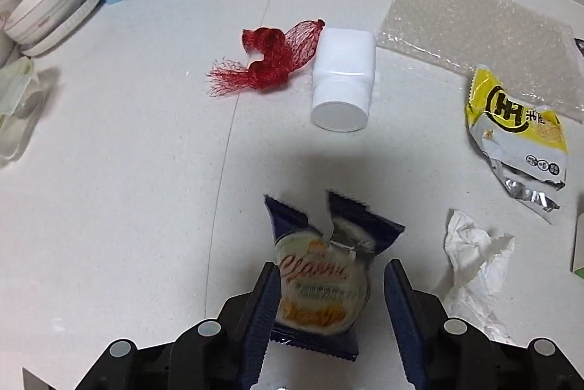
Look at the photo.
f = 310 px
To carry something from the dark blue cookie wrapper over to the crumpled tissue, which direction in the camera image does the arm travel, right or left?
right
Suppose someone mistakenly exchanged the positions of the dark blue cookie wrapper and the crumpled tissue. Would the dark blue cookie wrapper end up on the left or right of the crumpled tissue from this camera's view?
right
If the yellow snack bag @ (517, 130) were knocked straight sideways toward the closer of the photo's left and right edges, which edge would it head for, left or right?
right
